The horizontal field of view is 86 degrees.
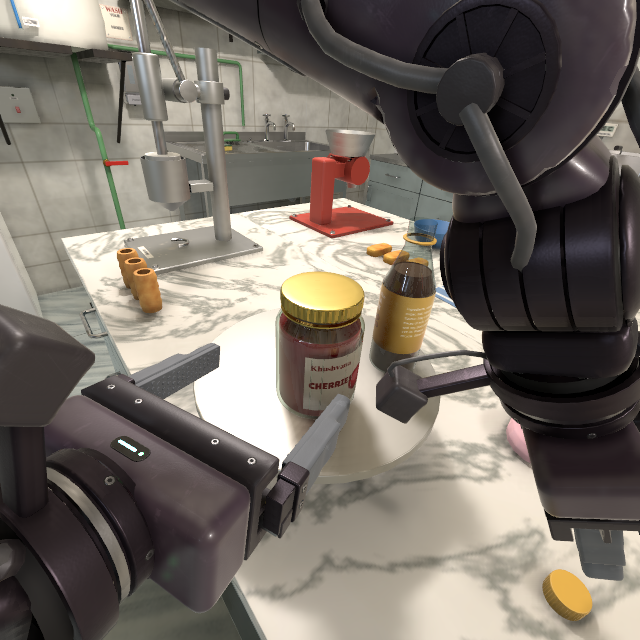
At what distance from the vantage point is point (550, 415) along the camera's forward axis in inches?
6.25

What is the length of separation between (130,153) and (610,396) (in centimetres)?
272.1

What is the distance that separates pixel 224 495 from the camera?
132mm

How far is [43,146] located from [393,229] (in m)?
2.117

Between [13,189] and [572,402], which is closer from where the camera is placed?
[572,402]

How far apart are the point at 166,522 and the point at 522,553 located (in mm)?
343

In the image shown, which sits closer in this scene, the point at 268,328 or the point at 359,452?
the point at 359,452

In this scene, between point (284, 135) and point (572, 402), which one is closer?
point (572, 402)

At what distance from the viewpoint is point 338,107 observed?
3.043m

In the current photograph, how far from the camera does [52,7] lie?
4.509ft

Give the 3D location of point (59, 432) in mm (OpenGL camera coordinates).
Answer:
(-114, -49, -148)

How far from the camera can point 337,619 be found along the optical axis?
0.268 meters

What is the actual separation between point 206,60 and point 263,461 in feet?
2.727

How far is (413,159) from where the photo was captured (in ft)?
0.396

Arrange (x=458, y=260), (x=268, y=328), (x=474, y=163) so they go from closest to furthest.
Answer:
(x=474, y=163), (x=458, y=260), (x=268, y=328)

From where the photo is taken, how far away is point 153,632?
35.20 inches

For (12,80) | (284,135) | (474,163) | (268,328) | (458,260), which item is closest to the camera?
(474,163)

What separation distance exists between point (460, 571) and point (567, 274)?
0.992 ft

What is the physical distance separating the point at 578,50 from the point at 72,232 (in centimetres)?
275.6

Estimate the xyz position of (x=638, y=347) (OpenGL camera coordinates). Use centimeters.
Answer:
(13.9, -1.2, -14.8)

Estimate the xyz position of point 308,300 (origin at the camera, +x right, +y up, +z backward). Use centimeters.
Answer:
(-0.9, 1.5, -26.8)

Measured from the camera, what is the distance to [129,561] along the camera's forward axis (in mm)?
121

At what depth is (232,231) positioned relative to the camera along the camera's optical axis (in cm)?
96.8
